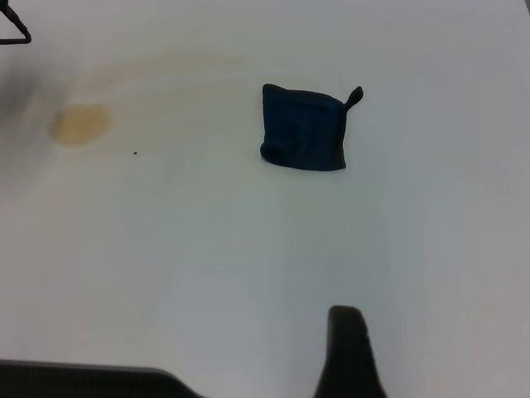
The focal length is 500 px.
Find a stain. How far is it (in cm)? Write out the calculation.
Position in the image: (81, 125)
Endpoints: (53, 126), (111, 124)
Size in the image = √((111 − 53)² + (126 − 124)²) = 58 px
Physical size ≈ 6.9 cm
Depth = focal length × physical size / size in the image = 500 × 6.9 / 58 = 59.5 cm
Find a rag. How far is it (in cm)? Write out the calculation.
Position in the image: (303, 128)
Endpoints: (264, 125), (345, 129)
Size in the image = √((345 − 264)² + (129 − 125)²) = 81 px
Physical size ≈ 9.7 cm
Depth = focal length × physical size / size in the image = 500 × 9.7 / 81 = 59.9 cm
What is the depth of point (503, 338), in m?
0.47
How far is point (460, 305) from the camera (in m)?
0.49
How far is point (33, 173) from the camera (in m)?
0.58
